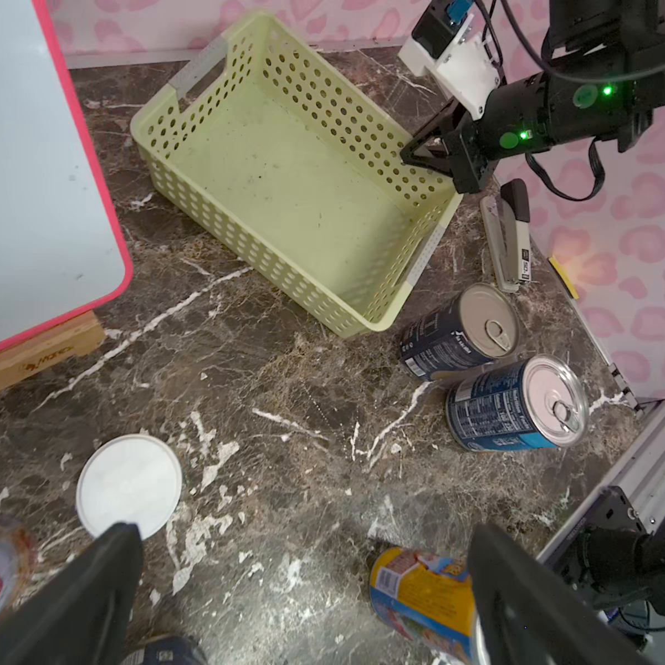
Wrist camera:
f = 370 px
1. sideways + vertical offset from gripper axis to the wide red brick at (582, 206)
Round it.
no wide red brick visible
2. Point to a pale green basket, then give the depth in cm.
(291, 173), 47 cm
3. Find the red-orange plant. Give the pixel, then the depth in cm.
no red-orange plant in this image
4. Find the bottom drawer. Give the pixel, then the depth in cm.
can't see any bottom drawer
